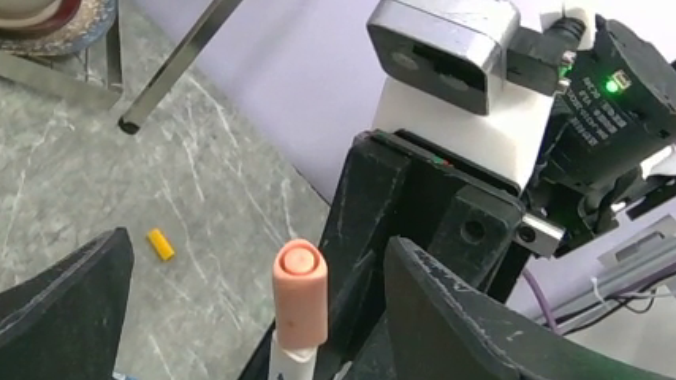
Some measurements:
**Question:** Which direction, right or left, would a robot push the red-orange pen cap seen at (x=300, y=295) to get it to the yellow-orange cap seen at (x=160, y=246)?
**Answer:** left

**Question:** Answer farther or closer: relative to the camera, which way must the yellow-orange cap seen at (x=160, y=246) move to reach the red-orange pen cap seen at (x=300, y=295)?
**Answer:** closer

